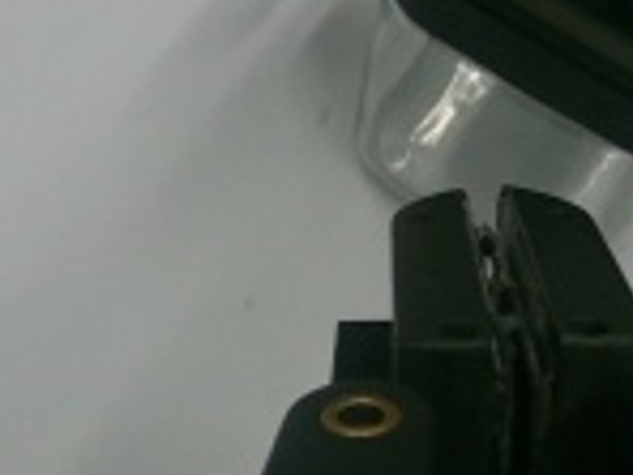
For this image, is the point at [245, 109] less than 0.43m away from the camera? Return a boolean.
true
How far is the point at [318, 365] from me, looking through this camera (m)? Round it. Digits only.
0.21
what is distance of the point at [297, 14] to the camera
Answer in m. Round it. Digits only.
0.25
